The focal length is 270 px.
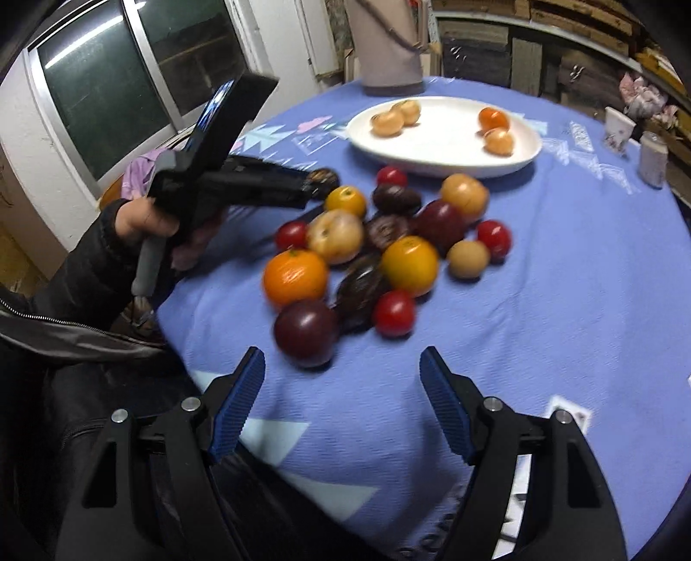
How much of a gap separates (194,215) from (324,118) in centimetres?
40.5

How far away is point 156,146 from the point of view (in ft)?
3.175

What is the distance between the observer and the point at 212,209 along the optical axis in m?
0.178

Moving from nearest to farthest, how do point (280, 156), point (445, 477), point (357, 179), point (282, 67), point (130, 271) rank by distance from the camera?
point (445, 477) → point (130, 271) → point (357, 179) → point (280, 156) → point (282, 67)

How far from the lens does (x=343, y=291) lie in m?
0.157

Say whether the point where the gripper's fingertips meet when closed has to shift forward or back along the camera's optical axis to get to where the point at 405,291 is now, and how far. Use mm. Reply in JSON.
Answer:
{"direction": "forward", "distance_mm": 30}

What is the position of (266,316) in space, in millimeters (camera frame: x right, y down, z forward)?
(-55, 24, 189)

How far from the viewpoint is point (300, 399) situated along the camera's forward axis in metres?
0.145

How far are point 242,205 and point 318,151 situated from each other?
9.05 inches

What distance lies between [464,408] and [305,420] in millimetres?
96

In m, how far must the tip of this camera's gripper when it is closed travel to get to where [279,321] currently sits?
0.041

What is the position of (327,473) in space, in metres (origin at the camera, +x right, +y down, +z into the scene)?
(-0.008, 0.101, 0.116)

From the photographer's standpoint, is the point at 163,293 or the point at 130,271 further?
the point at 163,293

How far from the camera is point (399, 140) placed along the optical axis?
31.4 centimetres

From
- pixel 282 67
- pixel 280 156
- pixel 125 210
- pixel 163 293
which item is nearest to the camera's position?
pixel 125 210

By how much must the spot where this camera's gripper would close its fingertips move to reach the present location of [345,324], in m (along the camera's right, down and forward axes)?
(0.001, -0.012, 0.031)

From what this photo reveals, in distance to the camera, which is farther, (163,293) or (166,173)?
(163,293)

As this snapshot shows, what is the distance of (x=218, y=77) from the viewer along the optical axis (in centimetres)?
102.1

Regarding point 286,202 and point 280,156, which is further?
point 280,156

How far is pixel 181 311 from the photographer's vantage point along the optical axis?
21.3 centimetres

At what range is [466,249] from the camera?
165 millimetres

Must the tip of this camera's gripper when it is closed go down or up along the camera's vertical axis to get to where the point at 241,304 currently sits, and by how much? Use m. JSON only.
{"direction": "up", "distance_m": 0.020}

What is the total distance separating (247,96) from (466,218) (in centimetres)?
18.9

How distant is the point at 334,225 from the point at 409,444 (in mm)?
152

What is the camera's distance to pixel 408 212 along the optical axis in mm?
203

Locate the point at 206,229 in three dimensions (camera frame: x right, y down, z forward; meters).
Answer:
(-0.117, -0.047, 0.205)

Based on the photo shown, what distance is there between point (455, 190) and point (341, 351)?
15.2 cm
